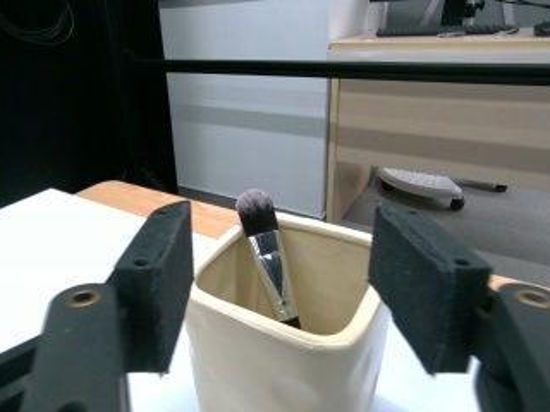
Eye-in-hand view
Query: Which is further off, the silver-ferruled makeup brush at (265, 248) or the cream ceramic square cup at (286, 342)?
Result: the silver-ferruled makeup brush
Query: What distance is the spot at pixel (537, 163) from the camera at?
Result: about 114.3 cm
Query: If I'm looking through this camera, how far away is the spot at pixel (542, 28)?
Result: about 109.4 cm
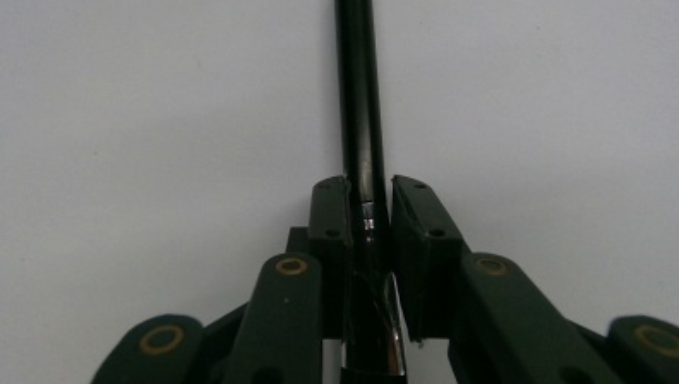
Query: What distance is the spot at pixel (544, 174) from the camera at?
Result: about 11.4 cm
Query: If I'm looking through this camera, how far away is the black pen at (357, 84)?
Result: about 9.3 cm
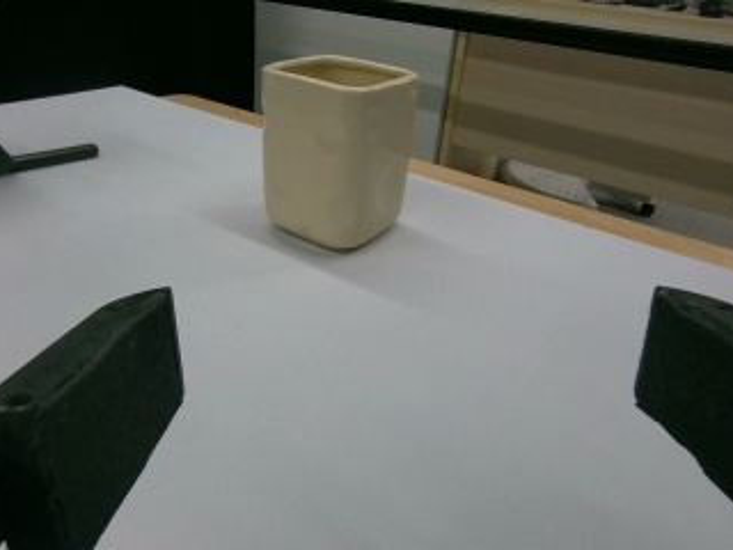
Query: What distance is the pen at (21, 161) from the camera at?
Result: about 40.2 cm
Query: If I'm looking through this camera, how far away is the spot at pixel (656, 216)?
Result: about 189.7 cm
